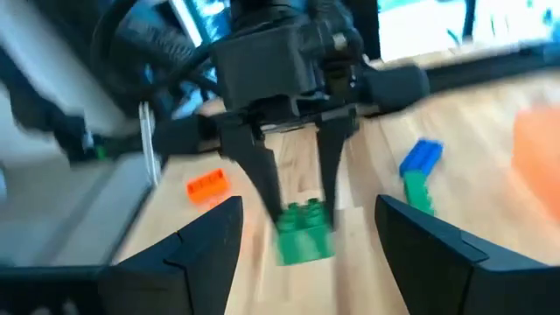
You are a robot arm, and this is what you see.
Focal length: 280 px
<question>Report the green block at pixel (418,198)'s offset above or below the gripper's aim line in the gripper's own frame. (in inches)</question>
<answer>3.8 in down</answer>
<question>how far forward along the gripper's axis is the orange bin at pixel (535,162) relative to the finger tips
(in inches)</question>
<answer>Roughly 7.2 in</answer>
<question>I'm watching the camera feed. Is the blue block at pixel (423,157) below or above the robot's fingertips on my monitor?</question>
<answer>Above</answer>
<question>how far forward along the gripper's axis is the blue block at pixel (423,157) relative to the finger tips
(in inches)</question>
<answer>Roughly 9.9 in</answer>
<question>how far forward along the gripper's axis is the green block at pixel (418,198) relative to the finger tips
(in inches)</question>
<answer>Roughly 7.3 in</answer>
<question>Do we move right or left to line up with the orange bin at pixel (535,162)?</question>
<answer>Right</answer>
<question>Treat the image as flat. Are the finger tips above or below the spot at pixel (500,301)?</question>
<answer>Above</answer>
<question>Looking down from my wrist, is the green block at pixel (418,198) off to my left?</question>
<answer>Nope</answer>
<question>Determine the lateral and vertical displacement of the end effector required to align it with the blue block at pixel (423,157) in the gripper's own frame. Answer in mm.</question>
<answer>169 mm to the right and 74 mm down</answer>
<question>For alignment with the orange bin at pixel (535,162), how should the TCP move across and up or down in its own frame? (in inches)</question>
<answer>10.0 in to the right and 2.1 in down</answer>
